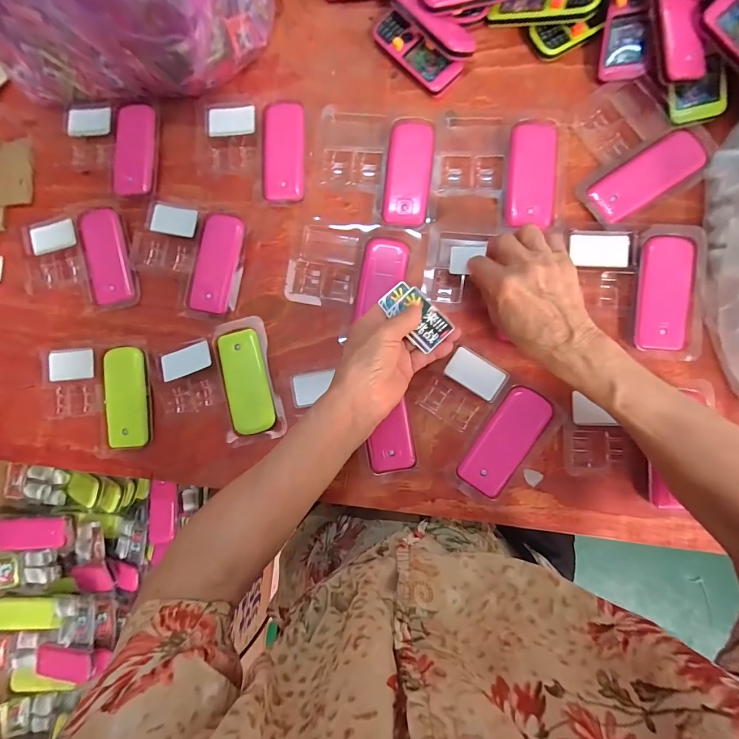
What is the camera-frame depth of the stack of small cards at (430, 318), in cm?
31.0
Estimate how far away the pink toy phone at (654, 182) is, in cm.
33.7
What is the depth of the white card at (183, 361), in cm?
36.5
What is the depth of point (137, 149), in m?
0.39
